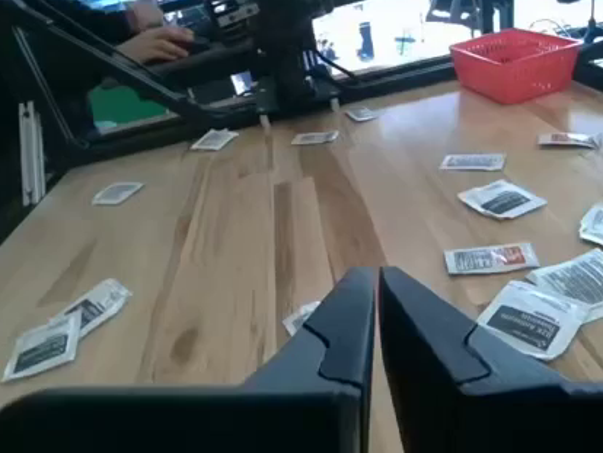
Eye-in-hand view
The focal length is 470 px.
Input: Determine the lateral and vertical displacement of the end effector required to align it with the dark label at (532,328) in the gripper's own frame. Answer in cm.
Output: Move the gripper 10.4cm right and 11.1cm down.
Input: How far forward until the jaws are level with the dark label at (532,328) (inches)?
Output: Around 5.5in to go.
